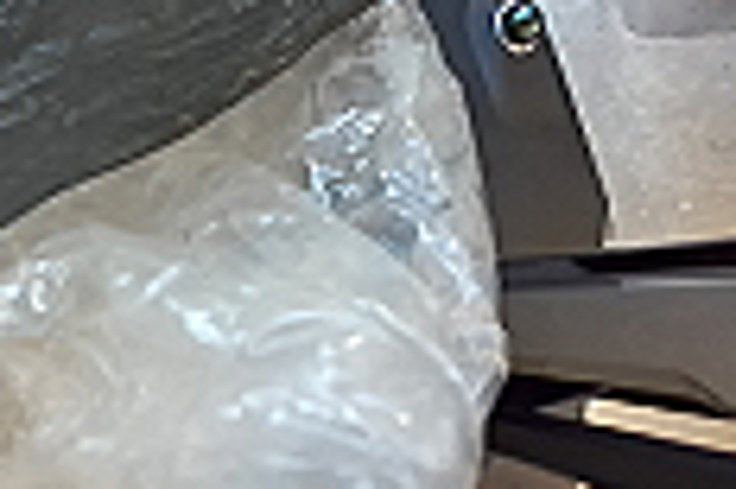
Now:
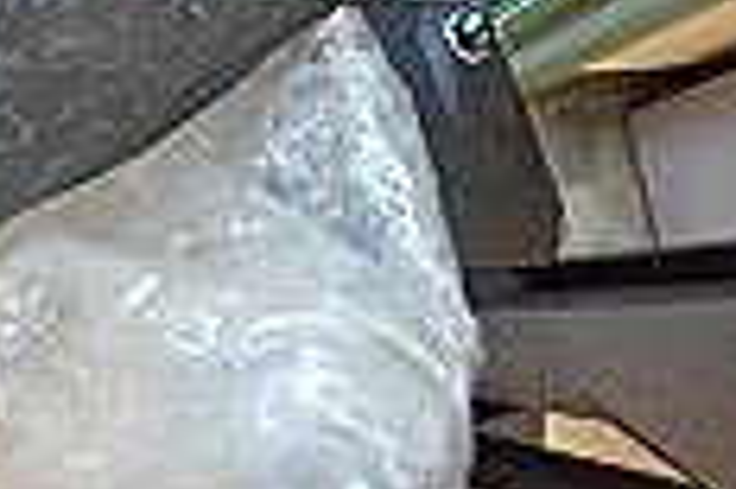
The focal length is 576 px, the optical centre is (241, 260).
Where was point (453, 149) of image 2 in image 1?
[497, 141]
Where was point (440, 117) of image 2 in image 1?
[486, 109]
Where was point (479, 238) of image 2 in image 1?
[521, 227]
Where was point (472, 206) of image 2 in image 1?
[513, 198]
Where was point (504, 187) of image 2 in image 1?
[546, 180]
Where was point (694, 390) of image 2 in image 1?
out of view
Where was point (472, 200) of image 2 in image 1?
[513, 192]
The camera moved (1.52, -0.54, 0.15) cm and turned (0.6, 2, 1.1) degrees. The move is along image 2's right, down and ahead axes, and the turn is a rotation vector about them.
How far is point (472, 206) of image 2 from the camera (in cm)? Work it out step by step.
In image 1: (513, 198)
Lens distortion: small
Without the rotation = (513, 198) rotated by (-0.6, -2, -1.1) degrees = (487, 200)
Disparity in x = 487 - 472 = 15 px
Pixels from centre = 487 - 241 = 246 px
Depth = (focal length * move right - pixels from centre * move ahead) / disparity = (576 * 1.52 - 246 * 0.15) / 15 = (875.52 - 36.9) / 15 = 838.62 / 15 = 55.9 cm
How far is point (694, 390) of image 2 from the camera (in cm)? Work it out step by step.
In image 1: out of view, so can't triangulate
Estimated depth: about 11.0 cm
